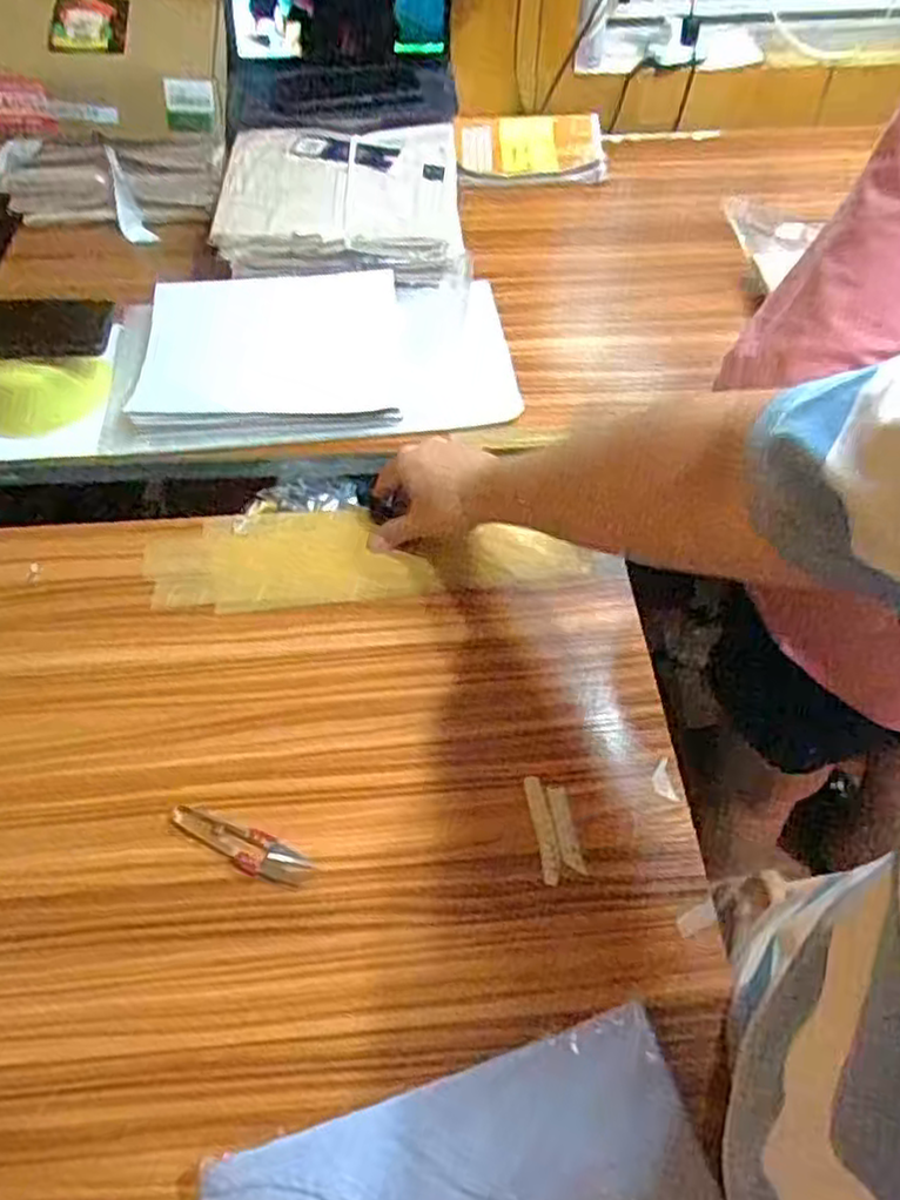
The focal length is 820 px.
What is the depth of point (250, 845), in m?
0.560
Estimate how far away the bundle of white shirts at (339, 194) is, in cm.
93.3
